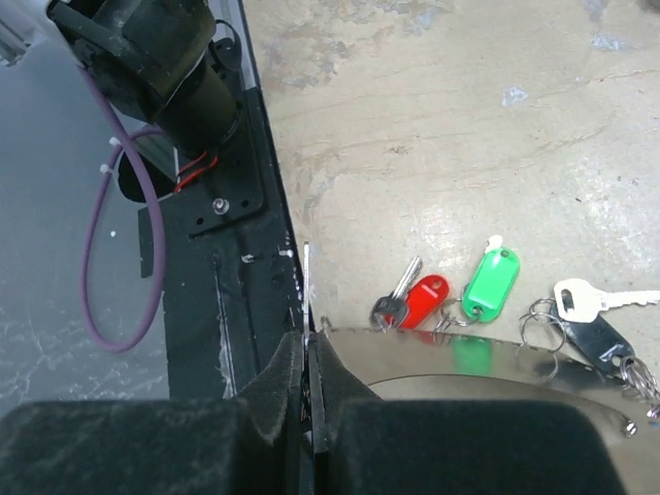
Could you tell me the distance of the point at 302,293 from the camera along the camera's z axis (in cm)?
31.2

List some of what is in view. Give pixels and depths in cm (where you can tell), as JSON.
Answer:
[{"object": "red key", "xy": [424, 299], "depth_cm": 27.3}, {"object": "keyring", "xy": [486, 371]}]

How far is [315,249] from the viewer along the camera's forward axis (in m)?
0.324

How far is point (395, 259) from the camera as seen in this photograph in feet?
0.992

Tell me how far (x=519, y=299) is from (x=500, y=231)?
0.045 m

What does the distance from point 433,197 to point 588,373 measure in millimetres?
140

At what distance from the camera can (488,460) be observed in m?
0.032

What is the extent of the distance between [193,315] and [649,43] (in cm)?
36.5

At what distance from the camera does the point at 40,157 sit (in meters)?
0.454

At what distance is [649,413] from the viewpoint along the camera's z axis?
0.738 ft

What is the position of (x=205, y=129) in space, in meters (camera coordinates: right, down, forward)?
(-0.097, -0.092, 0.348)

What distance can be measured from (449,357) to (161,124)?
26.2 centimetres

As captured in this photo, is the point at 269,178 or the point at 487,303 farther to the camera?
the point at 269,178

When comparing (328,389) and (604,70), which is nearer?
(328,389)

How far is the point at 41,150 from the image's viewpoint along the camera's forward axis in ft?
1.500

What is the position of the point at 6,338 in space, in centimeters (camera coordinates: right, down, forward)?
(-28.2, 8.0, 37.5)

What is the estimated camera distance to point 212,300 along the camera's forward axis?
1.071 feet

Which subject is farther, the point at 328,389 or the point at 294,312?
the point at 294,312
